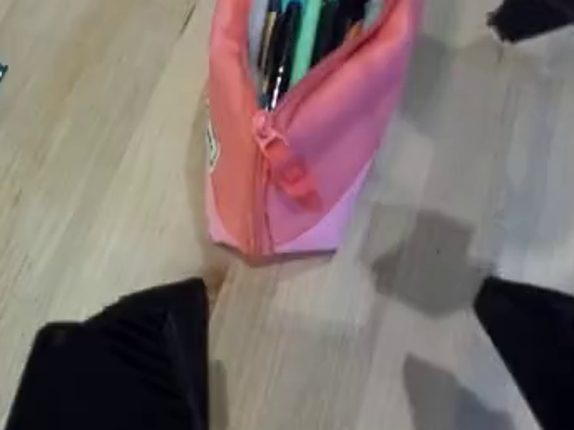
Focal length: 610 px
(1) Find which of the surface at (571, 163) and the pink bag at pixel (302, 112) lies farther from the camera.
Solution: Farther: the surface at (571, 163)
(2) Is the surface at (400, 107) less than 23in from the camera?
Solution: Yes.
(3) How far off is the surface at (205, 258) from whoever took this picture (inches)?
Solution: About 14.1in from the camera.
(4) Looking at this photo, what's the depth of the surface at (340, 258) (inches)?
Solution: 14.1in.
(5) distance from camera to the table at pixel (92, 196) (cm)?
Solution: I'd say 37.6cm.
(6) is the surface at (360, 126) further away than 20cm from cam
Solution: Yes.
